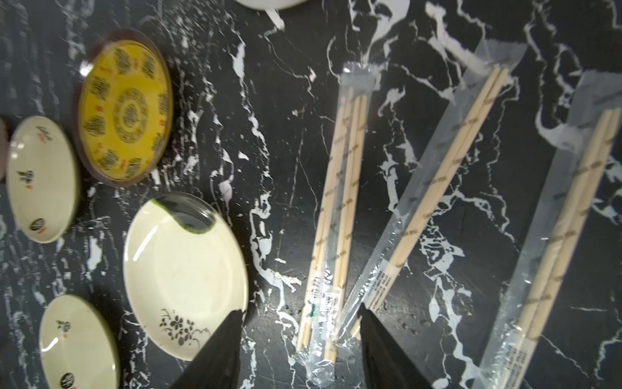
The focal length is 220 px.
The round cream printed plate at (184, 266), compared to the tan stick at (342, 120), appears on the left side in the image.
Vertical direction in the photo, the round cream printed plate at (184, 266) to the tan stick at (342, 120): up.
